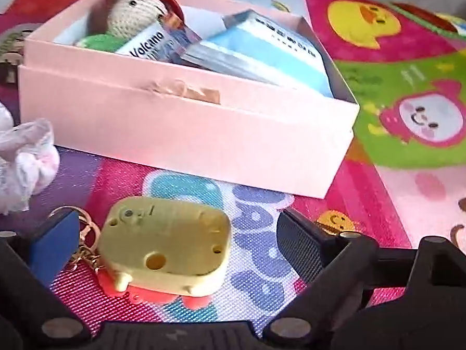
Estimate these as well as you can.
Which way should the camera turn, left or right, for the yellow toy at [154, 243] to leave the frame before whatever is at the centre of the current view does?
right
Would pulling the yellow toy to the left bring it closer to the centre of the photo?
no
